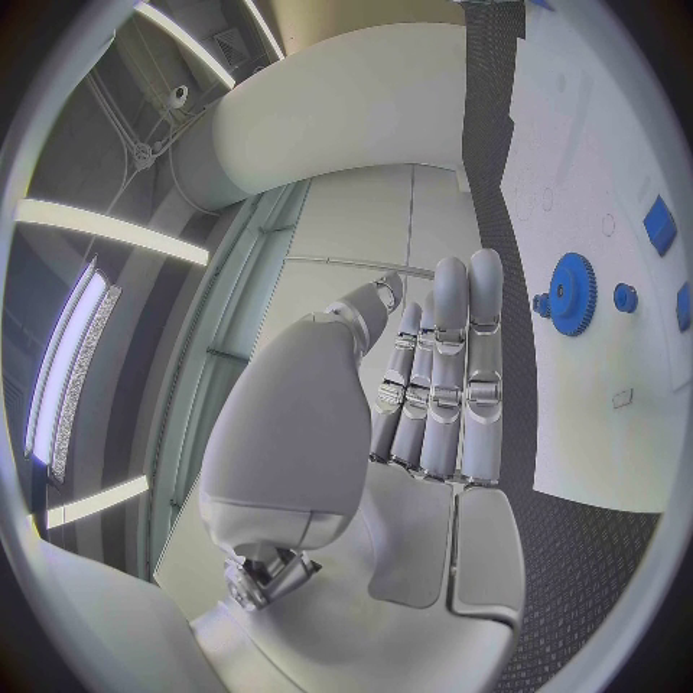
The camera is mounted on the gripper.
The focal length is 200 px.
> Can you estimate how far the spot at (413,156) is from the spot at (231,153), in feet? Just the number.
4.5
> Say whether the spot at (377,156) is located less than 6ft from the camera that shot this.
Yes
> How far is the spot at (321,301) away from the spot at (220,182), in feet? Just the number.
4.3
